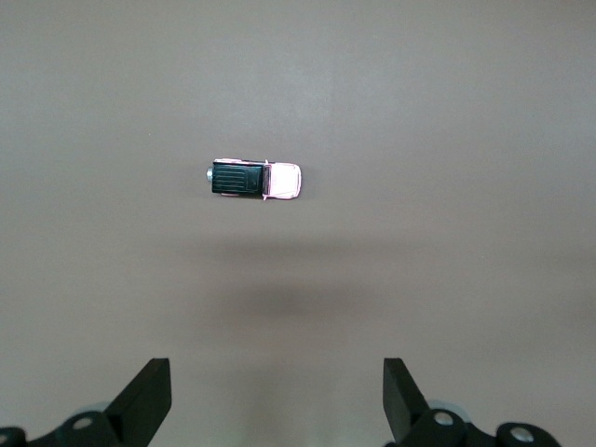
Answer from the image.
If I'm looking through this camera, how far away is the small jeep toy at <255, 179>? Give it in cm. Answer: 49.9
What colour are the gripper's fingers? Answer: The gripper's fingers are black.
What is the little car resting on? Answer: A plain greyish surface
How far off is pixel <295, 21> from the small jeep toy at <255, 179>? Give it in cm. Answer: 22.5
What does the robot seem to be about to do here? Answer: Pick up a toy vehicle
